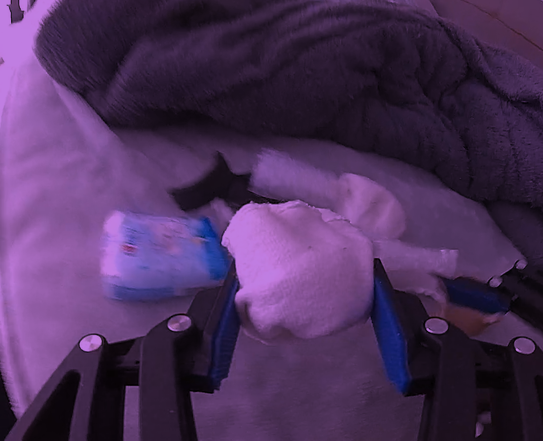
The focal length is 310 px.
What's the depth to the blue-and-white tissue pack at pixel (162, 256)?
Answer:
0.162 m.
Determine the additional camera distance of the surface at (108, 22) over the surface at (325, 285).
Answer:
0.119 m.
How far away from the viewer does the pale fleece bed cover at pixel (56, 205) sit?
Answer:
0.184 m.
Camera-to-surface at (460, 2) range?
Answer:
1.218 m.
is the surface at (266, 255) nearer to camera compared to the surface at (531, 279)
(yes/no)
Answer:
Yes.
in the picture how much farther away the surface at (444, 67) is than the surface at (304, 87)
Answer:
0.063 m.
